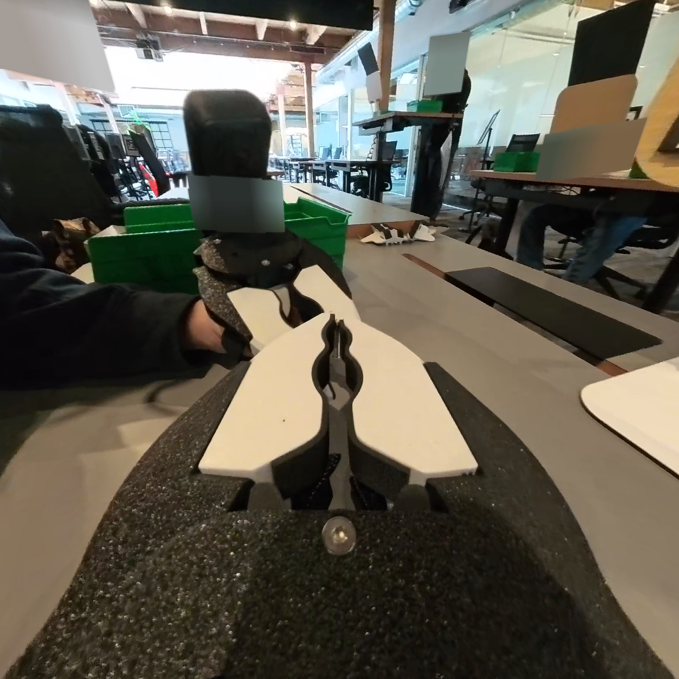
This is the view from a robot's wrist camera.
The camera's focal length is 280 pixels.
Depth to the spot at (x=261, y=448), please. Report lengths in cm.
6.7 cm
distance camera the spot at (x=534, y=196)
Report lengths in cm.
162.8 cm
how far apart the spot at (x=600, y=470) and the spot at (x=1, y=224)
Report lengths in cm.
56.1 cm
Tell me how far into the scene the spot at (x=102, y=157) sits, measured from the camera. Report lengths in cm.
355.4 cm
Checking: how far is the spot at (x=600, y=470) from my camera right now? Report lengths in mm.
181 mm
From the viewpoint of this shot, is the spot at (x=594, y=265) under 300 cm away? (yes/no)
yes
